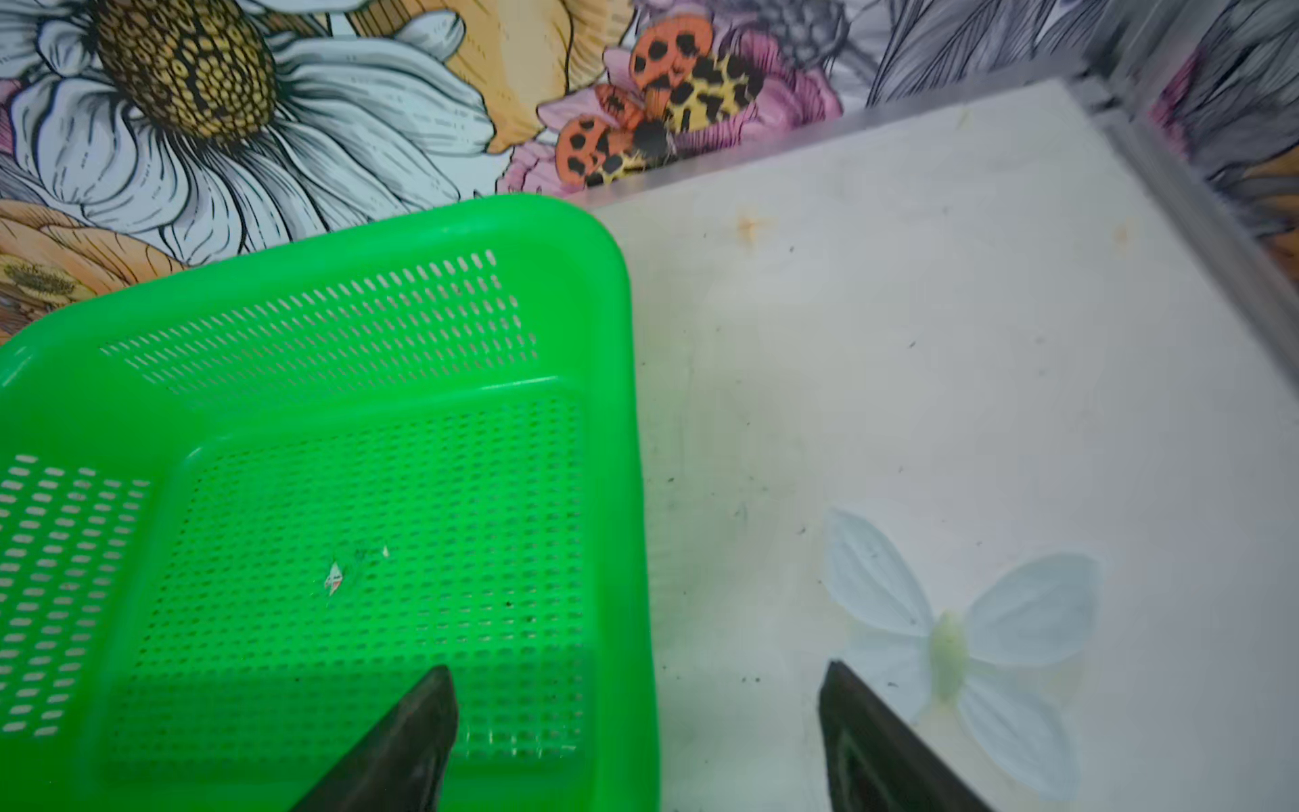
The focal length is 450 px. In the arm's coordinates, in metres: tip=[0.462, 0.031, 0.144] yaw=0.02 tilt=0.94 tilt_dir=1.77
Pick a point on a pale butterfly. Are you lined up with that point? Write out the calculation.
Pale butterfly: at (1030, 621)
Where the gripper would land, going straight down: (654, 685)
Error right in the picture ≈ 0.135 m
Error up in the picture ≈ 0.017 m
Picture right, in the arm's axes = (cos(yaw), sin(yaw)) = (cos(0.02), sin(0.02)) = (1.000, 0.020)
Picture up, in the arm's axes = (-sin(yaw), cos(yaw)) = (-0.020, 1.000)
Move = error right × picture right + error up × picture up = 0.135 × (1.000, 0.020) + 0.017 × (-0.020, 1.000) = (0.135, 0.020) m
New position = tip + move = (0.462, 0.031) + (0.135, 0.020) = (0.597, 0.051) m
Length of the move = √(0.135² + 0.020²) = 0.136 m
Lined up (within 0.02 m)? 0.136 ≥ 0.02, so no
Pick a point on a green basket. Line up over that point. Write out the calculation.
Green basket: at (354, 404)
Where the gripper would land, going straight down: (654, 685)
Error right in the picture ≈ -0.210 m
Error up in the picture ≈ 0.147 m
Picture right, in the arm's axes = (cos(yaw), sin(yaw)) = (cos(0.02), sin(0.02)) = (1.000, 0.020)
Picture up, in the arm's axes = (-sin(yaw), cos(yaw)) = (-0.020, 1.000)
Move = error right × picture right + error up × picture up = -0.210 × (1.000, 0.020) + 0.147 × (-0.020, 1.000) = (-0.213, 0.143) m
New position = tip + move = (0.462, 0.031) + (-0.213, 0.143) = (0.249, 0.174) m
Length of the move = √((-0.213)² + 0.143²) = 0.257 m
Lined up already (within 0.02 m)? 0.257 ≥ 0.02, so no
